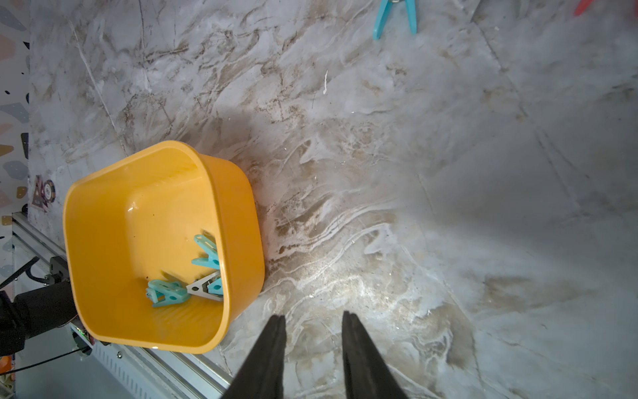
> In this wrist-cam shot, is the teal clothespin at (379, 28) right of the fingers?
yes
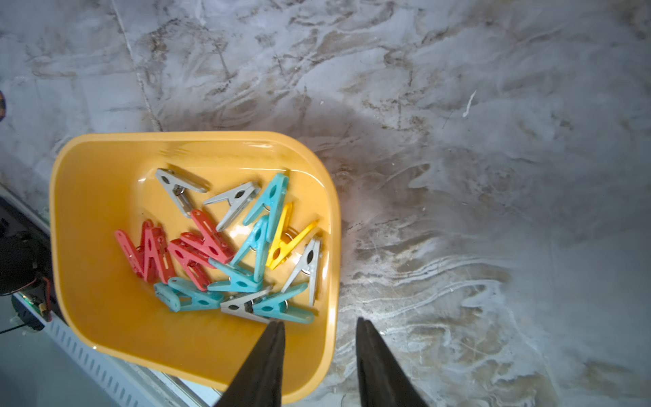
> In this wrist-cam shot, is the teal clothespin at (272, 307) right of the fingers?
no
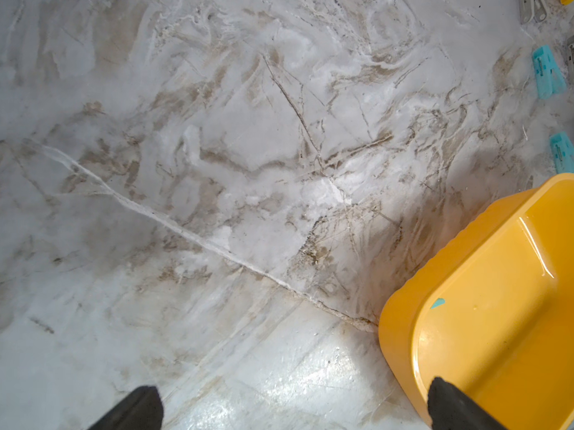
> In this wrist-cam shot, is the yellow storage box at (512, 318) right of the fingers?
yes
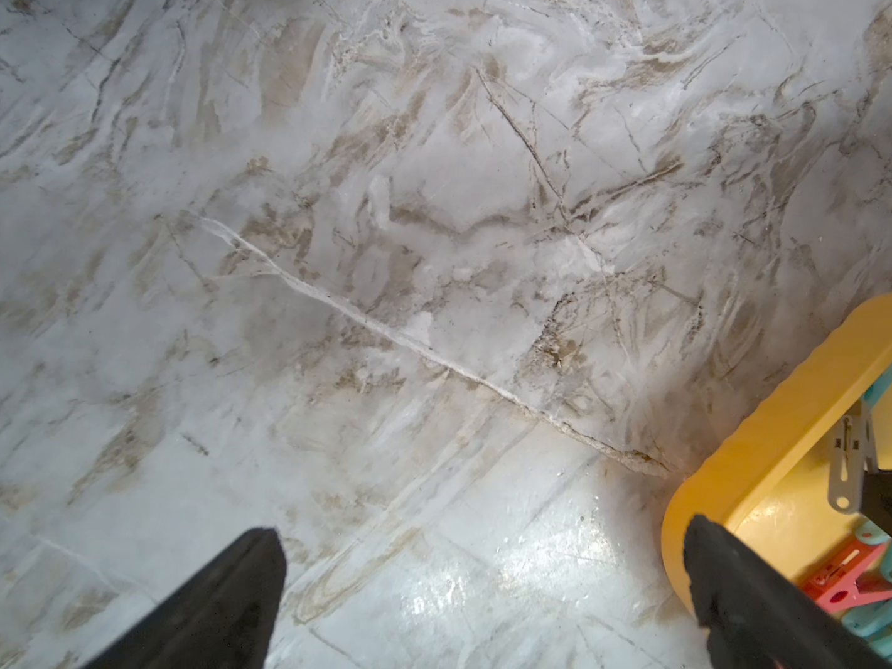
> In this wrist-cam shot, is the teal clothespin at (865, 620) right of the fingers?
yes
